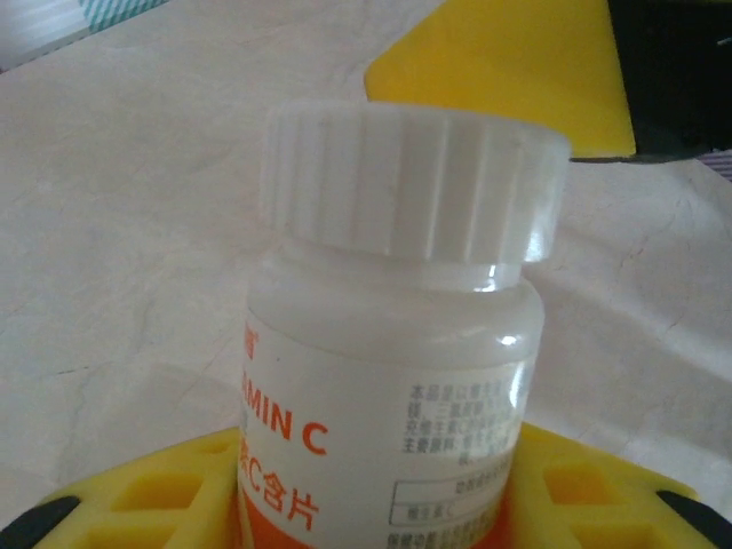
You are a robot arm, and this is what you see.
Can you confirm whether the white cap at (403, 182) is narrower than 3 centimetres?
Yes
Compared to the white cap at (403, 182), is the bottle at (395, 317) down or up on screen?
Down
